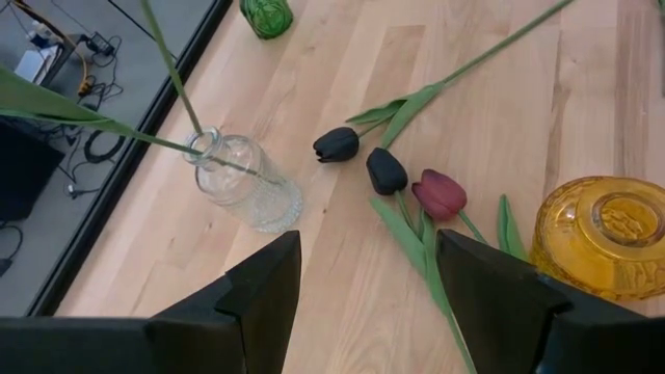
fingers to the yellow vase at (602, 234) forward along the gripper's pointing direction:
7.0 centimeters
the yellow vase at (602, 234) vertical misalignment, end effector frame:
3.1 centimeters down
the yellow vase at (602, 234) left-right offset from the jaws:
13.8 centimeters right
